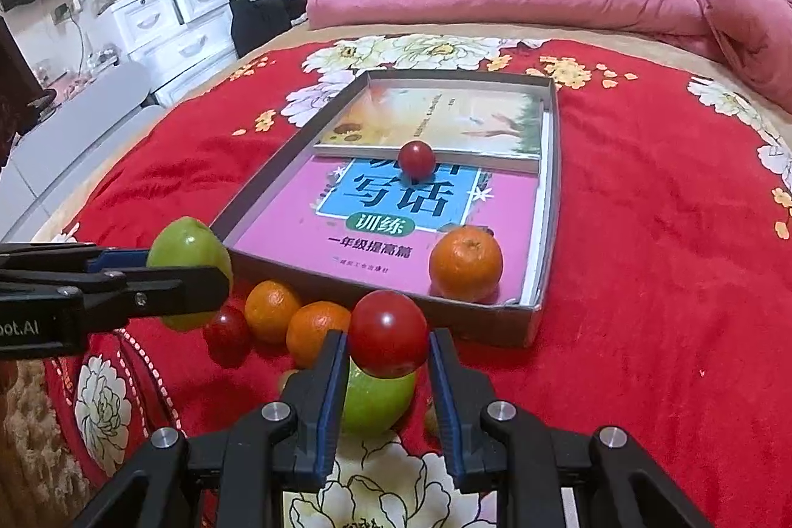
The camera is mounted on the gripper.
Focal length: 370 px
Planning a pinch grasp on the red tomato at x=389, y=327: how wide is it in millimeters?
Roughly 24 millimeters.
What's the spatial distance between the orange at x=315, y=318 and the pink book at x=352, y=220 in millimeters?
Approximately 100 millimeters.
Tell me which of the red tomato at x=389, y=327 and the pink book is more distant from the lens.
The pink book is farther.
